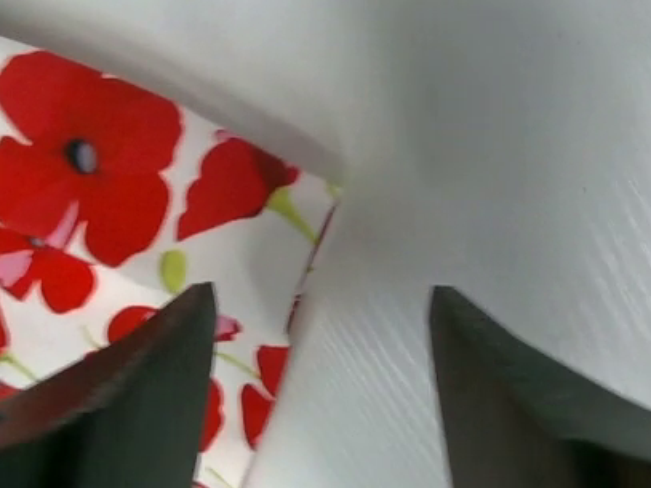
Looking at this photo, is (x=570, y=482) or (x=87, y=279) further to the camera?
(x=87, y=279)

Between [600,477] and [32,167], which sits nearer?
[600,477]

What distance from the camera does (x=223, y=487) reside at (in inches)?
8.35

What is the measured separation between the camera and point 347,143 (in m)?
0.185

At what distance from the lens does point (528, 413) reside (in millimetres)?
78

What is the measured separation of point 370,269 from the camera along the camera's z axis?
18.8cm

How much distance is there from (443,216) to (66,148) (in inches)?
4.23

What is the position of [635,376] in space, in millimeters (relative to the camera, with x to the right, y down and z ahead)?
(81, 35, 165)

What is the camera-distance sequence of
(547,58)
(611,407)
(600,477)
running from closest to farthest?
(600,477) < (611,407) < (547,58)

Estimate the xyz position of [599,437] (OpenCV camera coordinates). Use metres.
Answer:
(0.030, 0.021, 0.068)

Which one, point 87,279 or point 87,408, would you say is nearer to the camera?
point 87,408

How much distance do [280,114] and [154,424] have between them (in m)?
0.117

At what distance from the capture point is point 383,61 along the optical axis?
7.02 inches

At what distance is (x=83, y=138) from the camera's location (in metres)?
0.179

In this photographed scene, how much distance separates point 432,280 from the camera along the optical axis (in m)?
0.182

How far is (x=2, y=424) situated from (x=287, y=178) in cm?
11.3

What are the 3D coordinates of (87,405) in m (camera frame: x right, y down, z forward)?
(-0.030, 0.020, 0.077)

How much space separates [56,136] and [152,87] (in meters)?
0.038

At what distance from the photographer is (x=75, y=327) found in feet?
0.673

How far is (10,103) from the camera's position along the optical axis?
0.184m

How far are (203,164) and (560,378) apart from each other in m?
0.112

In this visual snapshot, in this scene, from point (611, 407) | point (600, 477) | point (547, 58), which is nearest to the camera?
point (600, 477)

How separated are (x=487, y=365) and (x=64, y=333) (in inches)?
6.19
